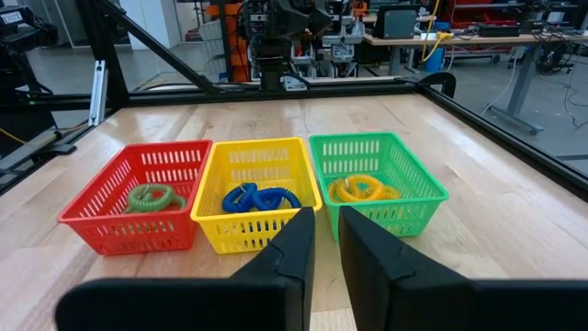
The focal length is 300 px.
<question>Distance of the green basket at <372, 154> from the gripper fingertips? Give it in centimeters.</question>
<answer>29.5</answer>
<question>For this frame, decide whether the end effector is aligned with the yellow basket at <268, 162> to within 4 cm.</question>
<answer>no</answer>
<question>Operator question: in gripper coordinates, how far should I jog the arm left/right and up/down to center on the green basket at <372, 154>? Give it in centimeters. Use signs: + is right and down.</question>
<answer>(8.7, 6.5)</answer>
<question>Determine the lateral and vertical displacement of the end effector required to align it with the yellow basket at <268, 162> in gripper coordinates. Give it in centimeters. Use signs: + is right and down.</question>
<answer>(-4.7, 7.1)</answer>
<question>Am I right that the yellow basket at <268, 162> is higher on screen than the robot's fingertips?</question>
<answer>yes</answer>
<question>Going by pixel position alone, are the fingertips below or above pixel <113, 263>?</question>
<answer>above</answer>
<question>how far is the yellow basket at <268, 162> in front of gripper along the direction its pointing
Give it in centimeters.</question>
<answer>26.2</answer>
